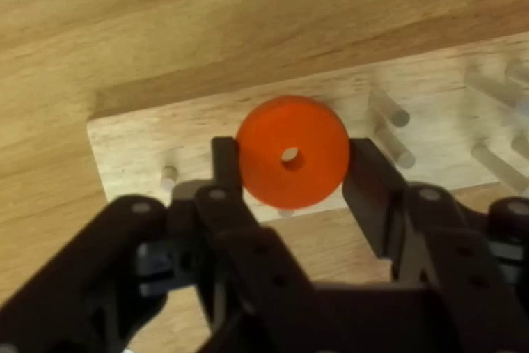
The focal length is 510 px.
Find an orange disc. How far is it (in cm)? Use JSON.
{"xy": [290, 177], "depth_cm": 16.7}
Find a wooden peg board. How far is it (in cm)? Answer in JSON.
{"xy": [157, 136], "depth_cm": 19.5}
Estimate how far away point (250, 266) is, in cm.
9.2
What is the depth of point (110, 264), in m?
0.099
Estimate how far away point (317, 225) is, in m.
0.212
